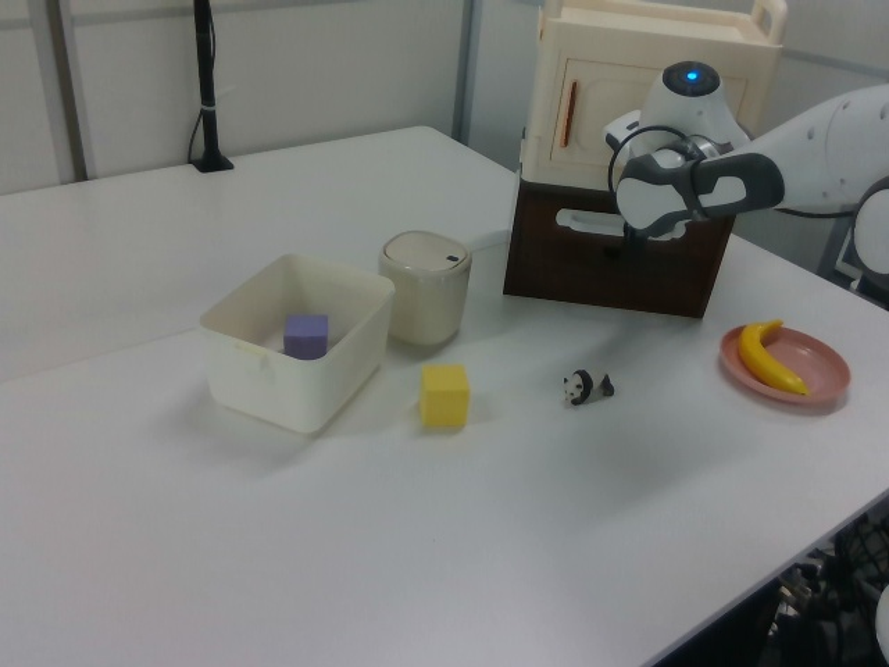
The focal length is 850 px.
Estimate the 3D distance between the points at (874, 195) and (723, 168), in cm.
21.6
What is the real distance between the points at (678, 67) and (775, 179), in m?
0.26
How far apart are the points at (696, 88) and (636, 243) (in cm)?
27.8
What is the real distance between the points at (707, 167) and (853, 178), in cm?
16.1
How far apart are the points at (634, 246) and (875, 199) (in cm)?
56.4
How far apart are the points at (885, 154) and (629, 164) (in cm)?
33.3
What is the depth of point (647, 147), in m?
1.10
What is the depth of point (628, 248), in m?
1.25
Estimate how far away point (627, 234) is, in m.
1.27
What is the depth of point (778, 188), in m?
0.85
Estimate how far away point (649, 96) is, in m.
1.06
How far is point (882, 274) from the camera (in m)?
0.68
